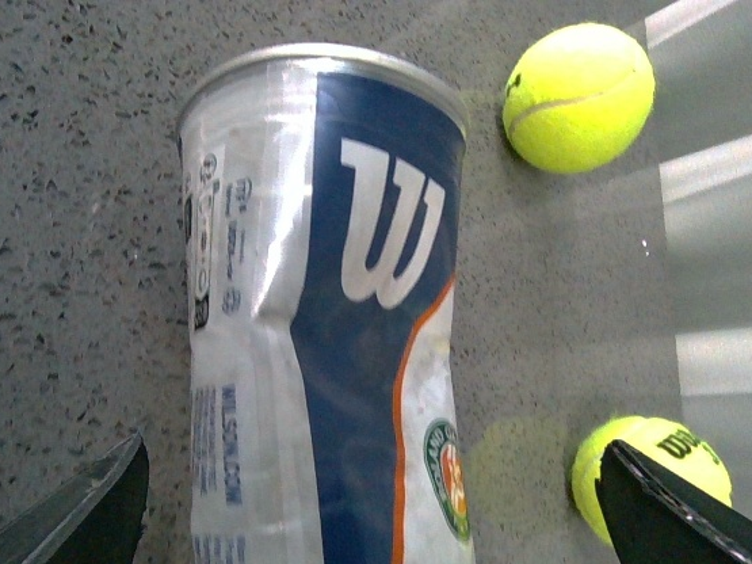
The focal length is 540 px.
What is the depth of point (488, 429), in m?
0.235
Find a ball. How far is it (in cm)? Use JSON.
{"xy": [581, 87], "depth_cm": 21.7}
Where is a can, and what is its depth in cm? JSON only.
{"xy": [323, 152], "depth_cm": 9.7}
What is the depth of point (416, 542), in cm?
9.9
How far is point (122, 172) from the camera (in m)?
0.144
